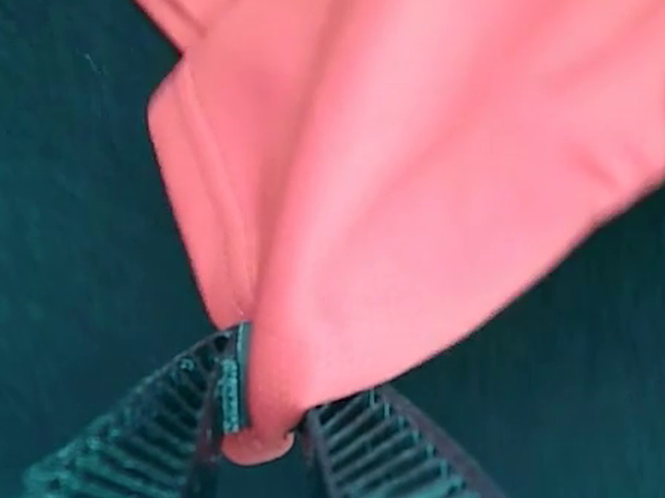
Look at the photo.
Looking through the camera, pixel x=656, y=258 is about 186 mm away.
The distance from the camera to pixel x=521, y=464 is 208 mm.
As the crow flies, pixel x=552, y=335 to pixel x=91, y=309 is 132 mm.
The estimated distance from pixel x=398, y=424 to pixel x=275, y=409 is 23 mm.
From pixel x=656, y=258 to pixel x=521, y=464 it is 74 mm.
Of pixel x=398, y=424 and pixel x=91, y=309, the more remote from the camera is pixel x=91, y=309.
